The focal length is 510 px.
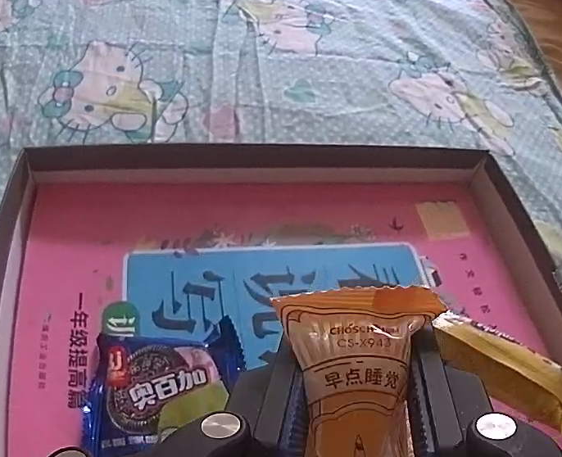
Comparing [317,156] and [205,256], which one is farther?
[317,156]

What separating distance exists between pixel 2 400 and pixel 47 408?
0.023 m

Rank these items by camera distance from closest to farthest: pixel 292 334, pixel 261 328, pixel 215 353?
pixel 292 334 → pixel 215 353 → pixel 261 328

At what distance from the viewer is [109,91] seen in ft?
1.116

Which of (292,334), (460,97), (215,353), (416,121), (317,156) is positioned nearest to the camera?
(292,334)

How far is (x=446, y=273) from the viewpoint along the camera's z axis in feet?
0.938

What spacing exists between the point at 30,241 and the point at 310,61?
259 millimetres

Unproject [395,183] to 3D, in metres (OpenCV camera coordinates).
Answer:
(0.075, -0.029, 0.325)

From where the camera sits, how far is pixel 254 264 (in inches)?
10.69

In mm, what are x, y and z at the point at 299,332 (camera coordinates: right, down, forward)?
(3, 21, 101)

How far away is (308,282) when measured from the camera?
0.883 ft

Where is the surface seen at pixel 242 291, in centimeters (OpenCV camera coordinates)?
(-2.0, 3.3, 26.0)

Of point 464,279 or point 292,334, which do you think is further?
point 464,279

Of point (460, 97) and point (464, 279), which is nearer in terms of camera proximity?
point (464, 279)

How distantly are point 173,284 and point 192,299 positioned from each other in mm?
13

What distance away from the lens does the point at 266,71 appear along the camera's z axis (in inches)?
14.93

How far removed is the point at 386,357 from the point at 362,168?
0.228 metres

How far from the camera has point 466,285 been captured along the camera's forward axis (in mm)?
282

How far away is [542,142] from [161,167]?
31.8 centimetres

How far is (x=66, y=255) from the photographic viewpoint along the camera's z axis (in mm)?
255

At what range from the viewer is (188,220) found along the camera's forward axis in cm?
28.3

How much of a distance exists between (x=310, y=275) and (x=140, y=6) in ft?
0.961

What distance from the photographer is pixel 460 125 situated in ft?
1.252
